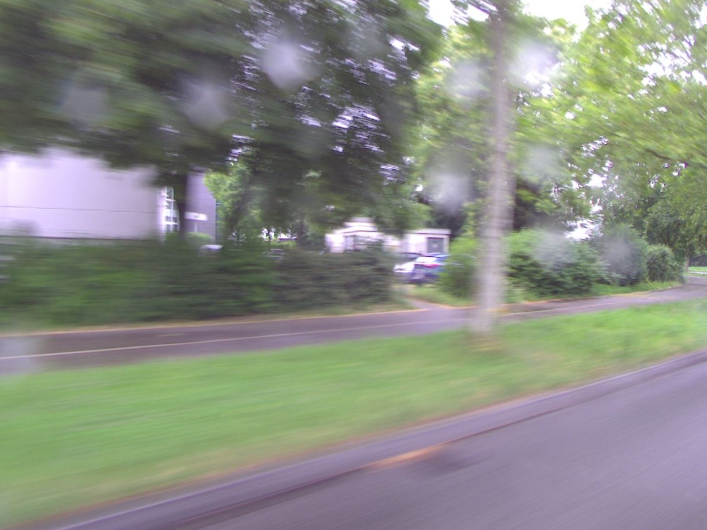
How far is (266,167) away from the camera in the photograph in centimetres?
1427

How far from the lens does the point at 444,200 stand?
36006 mm

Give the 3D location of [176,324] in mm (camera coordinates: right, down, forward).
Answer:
(-3710, 1199, 11906)

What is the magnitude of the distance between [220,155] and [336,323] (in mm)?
4389

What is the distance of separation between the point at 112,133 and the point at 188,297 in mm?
3637

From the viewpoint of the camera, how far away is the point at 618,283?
3136 cm

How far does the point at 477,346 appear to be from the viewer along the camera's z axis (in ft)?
28.3

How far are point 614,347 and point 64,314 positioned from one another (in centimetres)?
1014

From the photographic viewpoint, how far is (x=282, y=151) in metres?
12.9

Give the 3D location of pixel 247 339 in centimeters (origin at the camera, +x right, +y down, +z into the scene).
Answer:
(-191, 129, 1022)

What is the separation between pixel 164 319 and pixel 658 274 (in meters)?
37.2

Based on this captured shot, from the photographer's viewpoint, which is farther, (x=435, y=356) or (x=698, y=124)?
(x=698, y=124)

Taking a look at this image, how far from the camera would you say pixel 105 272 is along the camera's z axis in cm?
1160

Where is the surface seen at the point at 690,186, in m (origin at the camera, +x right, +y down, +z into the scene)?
(17.89, -4.00, 29.92)

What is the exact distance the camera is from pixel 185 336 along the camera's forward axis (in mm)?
10349

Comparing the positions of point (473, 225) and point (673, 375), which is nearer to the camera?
point (673, 375)

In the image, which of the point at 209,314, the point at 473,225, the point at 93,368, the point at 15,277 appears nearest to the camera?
the point at 93,368

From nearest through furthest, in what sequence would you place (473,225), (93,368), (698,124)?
(93,368), (698,124), (473,225)

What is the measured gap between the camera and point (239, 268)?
13.5 meters

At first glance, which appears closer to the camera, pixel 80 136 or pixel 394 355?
pixel 394 355

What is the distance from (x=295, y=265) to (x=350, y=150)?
3.70m

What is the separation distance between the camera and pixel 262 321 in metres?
12.8

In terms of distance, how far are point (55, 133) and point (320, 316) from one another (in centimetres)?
686
